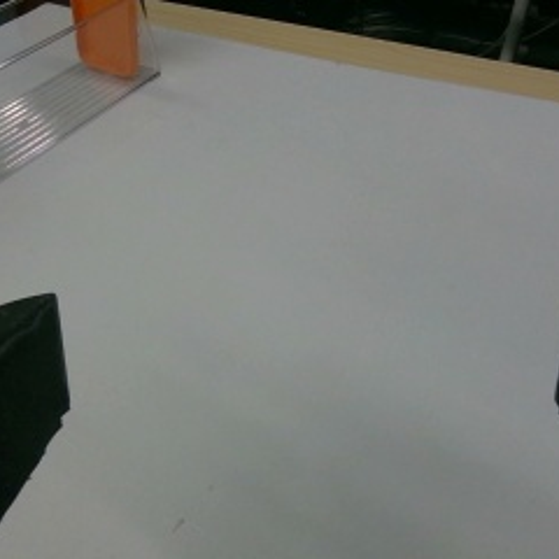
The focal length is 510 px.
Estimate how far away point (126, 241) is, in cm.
32.6
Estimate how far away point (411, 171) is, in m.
0.343
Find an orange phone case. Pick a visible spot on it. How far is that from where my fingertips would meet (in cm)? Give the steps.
Where the fingertips would meet: at (304, 308), depth ≈ 11.2 cm
Orange phone case: at (119, 59), depth ≈ 45.0 cm
Ahead = object depth - fingertip depth = 45.0 - 11.2 = 33.8 cm
Right of the fingertips ≈ -13.8 cm
Down from the fingertips ≈ -20.2 cm
Distance = sqrt(ahead^2 + right^2 + down^2) = sqrt(33.8^2 + (-13.8)^2 + (-20.2)^2) = 41.7 cm
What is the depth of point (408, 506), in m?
0.206
